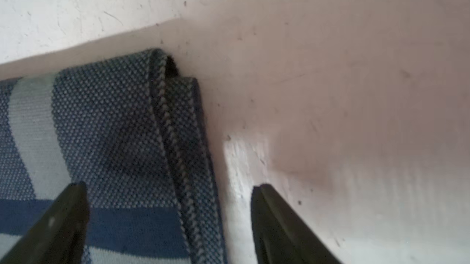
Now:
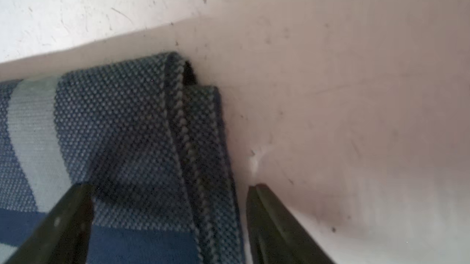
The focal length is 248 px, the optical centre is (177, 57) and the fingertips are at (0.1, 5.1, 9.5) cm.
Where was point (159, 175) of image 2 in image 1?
[145, 155]
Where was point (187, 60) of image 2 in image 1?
[170, 55]
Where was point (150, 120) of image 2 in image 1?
[136, 107]
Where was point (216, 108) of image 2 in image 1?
[194, 96]
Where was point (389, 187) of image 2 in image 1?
[344, 161]
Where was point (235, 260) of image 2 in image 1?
[214, 232]
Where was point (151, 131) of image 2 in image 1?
[138, 116]
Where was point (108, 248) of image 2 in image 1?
[101, 228]
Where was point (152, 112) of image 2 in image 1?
[138, 99]
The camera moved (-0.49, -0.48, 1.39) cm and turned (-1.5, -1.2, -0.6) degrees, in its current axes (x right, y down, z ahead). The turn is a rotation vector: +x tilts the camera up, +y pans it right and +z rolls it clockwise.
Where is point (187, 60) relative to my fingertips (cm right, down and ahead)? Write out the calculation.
Same point in image 1: (170, 55)
Lens distortion: small
Corrected for the turn = (170, 55) rotated by (1.5, 1.2, 0.6) degrees = (175, 48)
Disparity in x = 175 - 187 = -12 px
Pixels from centre = 175 - 177 = -2 px
Depth = (focal length × move right - pixels from centre × move ahead) / disparity = (248 × (-0.49) - (-2) × 1.39) / (-12) = (-121.52 - (-2.78)) / (-12) = -118.74 / (-12) = 9.9 cm
Right of the camera = (x - centre x) × depth / focal length = (187 - 177) × 9.9 / 248 = 0.4 cm
Down from the camera = (y - centre y) × depth / focal length = (60 - 57) × 9.9 / 248 = 0.1 cm
Offset = (right, down, depth) - fingertips = (0.4, 0.1, 9.9) - (0.1, 5.1, 9.5) = (0.3, -5.0, 0.4) cm
Would the fingertips close on that exact spot? no
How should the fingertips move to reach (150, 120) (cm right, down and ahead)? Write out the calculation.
Same point in image 1: (136, 107)
Lens distortion: small
Corrected for the turn = (136, 107) rotated by (1.5, 1.2, 0.6) degrees = (141, 100)
Disparity in y = 100 - 120 = -20 px
Pixels from centre = 100 - 57 = 43 px
Depth = (focal length × move down - pixels from centre × move ahead) / disparity = (248 × (-0.48) - 43 × 1.39) / (-20) = (-119.04 - 59.77) / (-20) = -178.81 / (-20) = 8.9 cm
Right of the camera ≈ -1.0 cm
Down from the camera ≈ 2.1 cm
Offset = (right, down, depth) - fingertips = (-1.0, 2.1, 8.9) - (0.1, 5.1, 9.5) = (-1.1, -3.0, -0.6) cm
Would the fingertips close on that exact spot? no
